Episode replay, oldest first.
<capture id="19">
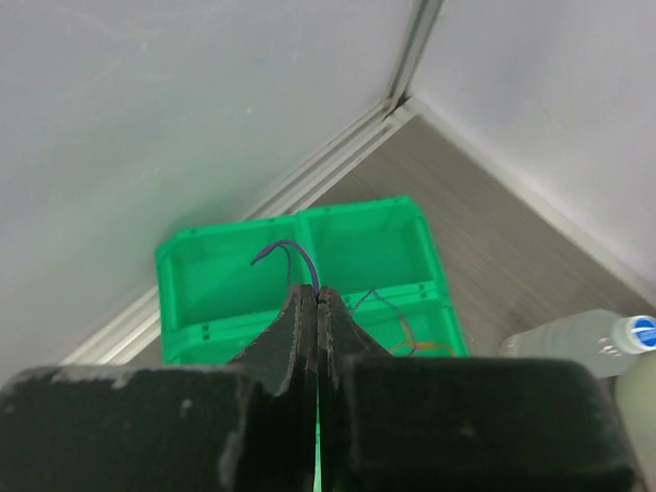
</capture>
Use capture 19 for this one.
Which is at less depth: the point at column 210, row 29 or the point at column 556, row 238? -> the point at column 210, row 29
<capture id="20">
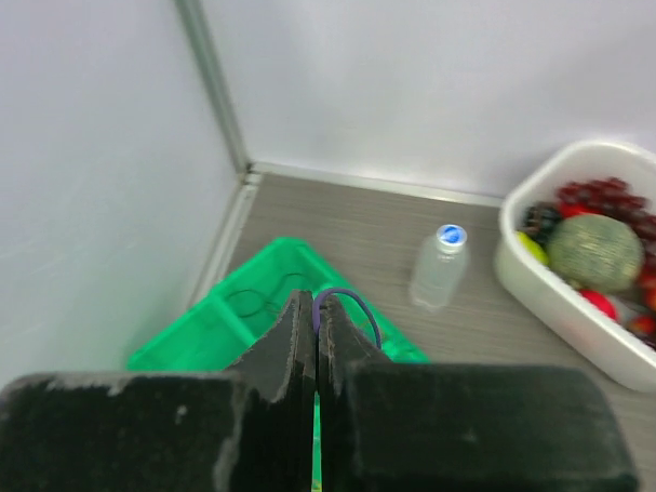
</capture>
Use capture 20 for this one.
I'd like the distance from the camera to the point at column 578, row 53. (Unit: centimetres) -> 54.1 centimetres
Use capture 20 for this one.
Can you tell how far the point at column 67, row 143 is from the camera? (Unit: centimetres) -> 44.2 centimetres
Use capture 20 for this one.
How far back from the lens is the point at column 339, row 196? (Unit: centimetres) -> 80.3 centimetres
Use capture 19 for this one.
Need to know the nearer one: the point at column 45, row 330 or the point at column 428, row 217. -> the point at column 45, row 330
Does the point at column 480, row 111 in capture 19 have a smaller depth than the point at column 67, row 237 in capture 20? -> no
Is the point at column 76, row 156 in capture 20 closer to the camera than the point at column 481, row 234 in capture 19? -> yes
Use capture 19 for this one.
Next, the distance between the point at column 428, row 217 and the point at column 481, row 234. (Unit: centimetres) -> 7.9 centimetres
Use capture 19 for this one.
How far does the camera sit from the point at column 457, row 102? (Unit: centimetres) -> 65.7 centimetres
